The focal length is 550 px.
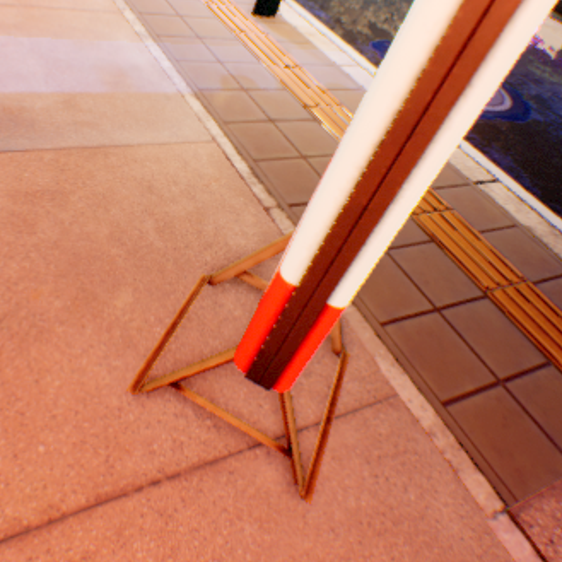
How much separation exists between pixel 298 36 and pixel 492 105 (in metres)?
1.99

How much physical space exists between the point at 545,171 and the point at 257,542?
3843mm

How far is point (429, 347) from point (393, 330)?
0.15 m

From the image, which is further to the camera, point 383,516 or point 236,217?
point 236,217

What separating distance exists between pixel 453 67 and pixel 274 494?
131 centimetres

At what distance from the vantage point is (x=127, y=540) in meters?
1.45

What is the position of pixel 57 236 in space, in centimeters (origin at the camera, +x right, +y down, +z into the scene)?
(-85, -17, 197)

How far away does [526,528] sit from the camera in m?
1.97

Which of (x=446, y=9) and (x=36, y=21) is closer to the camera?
(x=446, y=9)

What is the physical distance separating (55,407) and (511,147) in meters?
4.13

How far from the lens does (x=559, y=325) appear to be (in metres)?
2.76

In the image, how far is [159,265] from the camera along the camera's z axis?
6.81 feet

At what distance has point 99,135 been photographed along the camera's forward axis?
2.46m

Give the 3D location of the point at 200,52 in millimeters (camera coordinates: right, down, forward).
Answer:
(-531, -1545, 3450)

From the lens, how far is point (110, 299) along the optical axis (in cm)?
188

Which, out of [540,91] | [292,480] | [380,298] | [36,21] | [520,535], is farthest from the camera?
[540,91]

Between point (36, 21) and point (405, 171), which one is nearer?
point (405, 171)

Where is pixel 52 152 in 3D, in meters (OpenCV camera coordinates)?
(-1.02, -0.57, 2.26)

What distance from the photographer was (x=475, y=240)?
301 cm

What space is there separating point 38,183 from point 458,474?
183 cm

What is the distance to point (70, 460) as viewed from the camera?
4.94 ft

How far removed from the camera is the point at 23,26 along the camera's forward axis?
9.48ft

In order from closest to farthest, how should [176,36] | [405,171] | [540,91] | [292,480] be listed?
[405,171] < [292,480] < [176,36] < [540,91]
